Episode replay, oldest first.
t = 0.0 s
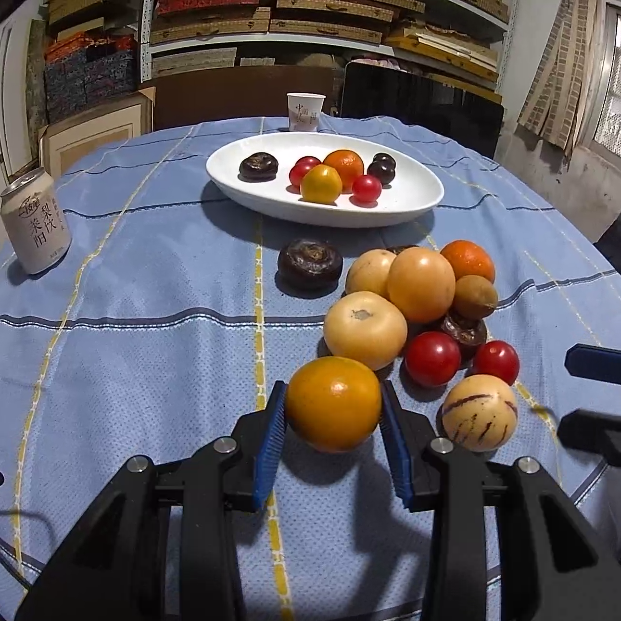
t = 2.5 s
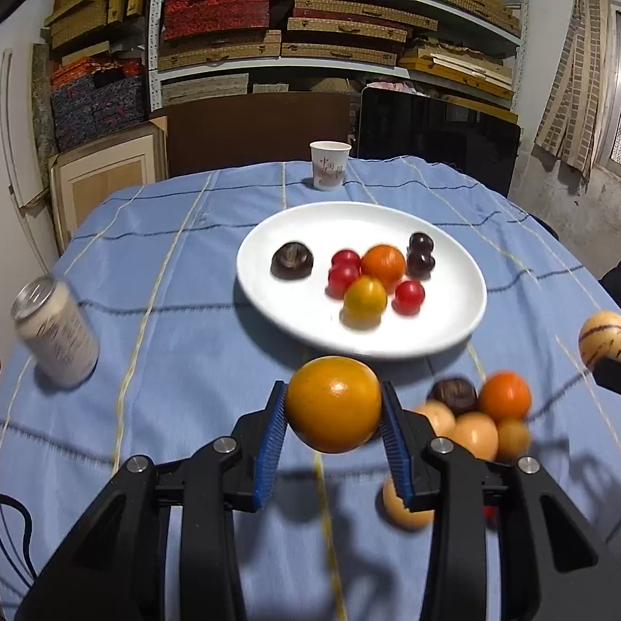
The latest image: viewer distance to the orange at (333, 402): 94 millimeters
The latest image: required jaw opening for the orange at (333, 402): 34 millimeters
